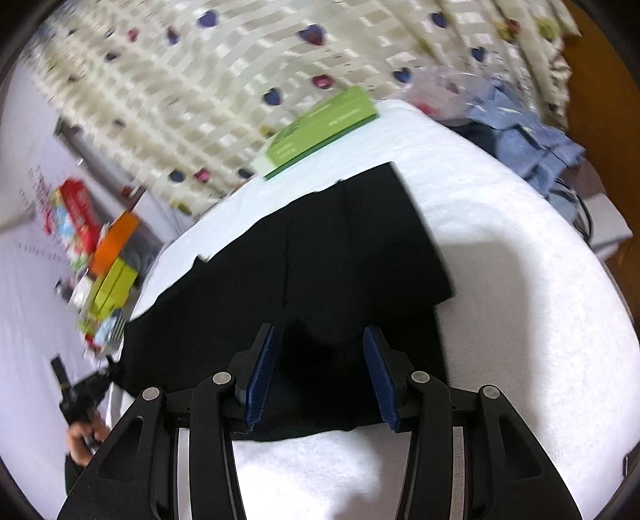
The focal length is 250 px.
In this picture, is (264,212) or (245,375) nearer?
(245,375)

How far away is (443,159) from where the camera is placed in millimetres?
191

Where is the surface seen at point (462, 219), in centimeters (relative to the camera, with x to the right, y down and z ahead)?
(9.8, -3.3, 14.5)

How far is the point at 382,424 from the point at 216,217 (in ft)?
1.644

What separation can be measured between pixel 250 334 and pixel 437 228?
0.522 ft

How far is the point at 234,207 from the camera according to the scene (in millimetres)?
455

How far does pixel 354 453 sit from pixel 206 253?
0.382m

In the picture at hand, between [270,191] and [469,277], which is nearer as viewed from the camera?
[469,277]

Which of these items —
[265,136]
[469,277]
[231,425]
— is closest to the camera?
[231,425]

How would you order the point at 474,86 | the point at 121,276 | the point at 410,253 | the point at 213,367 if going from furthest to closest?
the point at 121,276 > the point at 474,86 > the point at 213,367 > the point at 410,253

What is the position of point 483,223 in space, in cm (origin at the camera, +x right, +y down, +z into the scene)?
(10.8, -3.0, 13.3)

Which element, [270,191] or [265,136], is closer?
[270,191]

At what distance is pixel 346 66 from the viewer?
0.414 meters

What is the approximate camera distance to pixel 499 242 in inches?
4.67

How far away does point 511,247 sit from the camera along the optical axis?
0.113 meters

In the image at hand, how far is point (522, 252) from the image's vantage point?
0.106m

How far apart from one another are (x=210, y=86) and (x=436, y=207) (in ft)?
1.933

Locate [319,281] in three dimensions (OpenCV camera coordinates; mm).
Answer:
(1, 9, 174)

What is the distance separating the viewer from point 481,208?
14.0cm

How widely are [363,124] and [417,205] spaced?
0.247 m

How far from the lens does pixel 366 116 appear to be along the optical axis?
33.2cm

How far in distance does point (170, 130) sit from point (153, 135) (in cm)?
9.6

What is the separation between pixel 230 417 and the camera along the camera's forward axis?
0.063 meters
